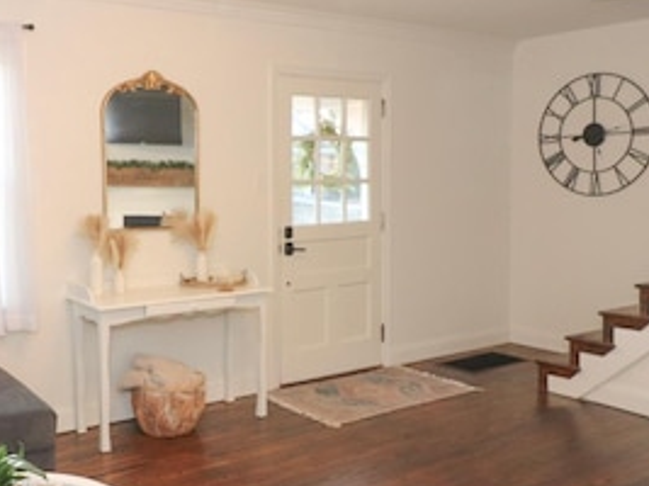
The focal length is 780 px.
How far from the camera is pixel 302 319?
5.13 metres

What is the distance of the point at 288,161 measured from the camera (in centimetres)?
498

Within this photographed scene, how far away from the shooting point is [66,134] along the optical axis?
4.01 meters

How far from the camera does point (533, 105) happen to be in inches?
246

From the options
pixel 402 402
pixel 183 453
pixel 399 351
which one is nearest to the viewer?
pixel 183 453

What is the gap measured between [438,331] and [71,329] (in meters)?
2.92

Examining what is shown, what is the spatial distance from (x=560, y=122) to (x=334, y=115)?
1866 mm

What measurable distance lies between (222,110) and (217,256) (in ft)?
2.82

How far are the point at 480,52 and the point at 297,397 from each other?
2.99 m

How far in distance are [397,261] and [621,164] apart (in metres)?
1.65

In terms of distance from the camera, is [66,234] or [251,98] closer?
[66,234]

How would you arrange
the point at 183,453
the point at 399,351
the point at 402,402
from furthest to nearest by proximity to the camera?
the point at 399,351 > the point at 402,402 > the point at 183,453

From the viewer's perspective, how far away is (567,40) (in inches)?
237

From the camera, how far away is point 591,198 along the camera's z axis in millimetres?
5924

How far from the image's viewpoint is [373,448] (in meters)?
3.90

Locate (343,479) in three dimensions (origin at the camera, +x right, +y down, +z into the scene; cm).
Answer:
(8, 106, 347)

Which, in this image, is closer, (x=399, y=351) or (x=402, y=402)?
(x=402, y=402)

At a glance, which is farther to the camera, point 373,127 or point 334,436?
point 373,127

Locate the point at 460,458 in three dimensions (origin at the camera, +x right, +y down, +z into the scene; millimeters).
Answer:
(635, 1037, 3796)

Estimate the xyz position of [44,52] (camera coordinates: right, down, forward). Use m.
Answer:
(-1.44, -0.97, 3.92)

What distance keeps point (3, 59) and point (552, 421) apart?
345cm

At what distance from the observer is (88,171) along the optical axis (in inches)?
162

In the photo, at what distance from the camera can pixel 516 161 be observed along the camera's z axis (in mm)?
6400
